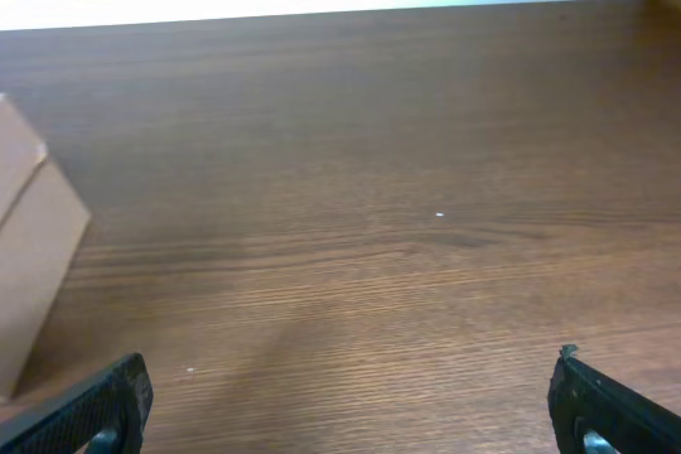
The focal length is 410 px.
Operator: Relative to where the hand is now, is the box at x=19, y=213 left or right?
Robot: left
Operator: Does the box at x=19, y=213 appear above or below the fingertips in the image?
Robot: above
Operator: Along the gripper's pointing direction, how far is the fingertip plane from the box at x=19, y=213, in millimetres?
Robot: 138 mm
